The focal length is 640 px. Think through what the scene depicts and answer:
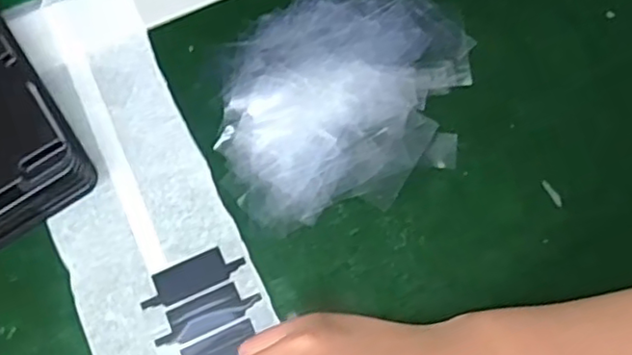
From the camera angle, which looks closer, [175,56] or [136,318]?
[136,318]

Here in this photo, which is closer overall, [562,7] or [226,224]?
[226,224]

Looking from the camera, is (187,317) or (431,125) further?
(431,125)

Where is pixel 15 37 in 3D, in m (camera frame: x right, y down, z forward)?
(-0.177, -0.083, 0.379)

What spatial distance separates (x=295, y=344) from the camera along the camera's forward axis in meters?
0.27

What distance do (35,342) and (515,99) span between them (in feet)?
0.95

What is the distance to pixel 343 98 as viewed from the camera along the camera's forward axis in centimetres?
36.5

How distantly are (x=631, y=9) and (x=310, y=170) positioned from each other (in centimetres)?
21.8

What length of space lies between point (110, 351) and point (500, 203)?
0.22 meters

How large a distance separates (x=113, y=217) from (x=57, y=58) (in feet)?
0.35

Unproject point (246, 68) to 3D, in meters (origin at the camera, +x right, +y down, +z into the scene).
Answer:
(-0.040, -0.063, 0.371)

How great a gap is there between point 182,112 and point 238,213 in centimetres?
6.8

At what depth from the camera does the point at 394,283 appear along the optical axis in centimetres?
33.2

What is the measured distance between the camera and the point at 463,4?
15.28 inches

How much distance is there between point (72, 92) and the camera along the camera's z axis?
0.37 meters

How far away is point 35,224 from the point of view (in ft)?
1.13

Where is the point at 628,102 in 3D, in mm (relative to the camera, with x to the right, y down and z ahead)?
(183, -44, 376)

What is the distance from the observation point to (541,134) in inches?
14.16

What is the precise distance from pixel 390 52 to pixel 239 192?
12.1 cm

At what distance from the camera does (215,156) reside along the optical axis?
357 millimetres

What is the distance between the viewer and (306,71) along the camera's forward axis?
36.8 cm
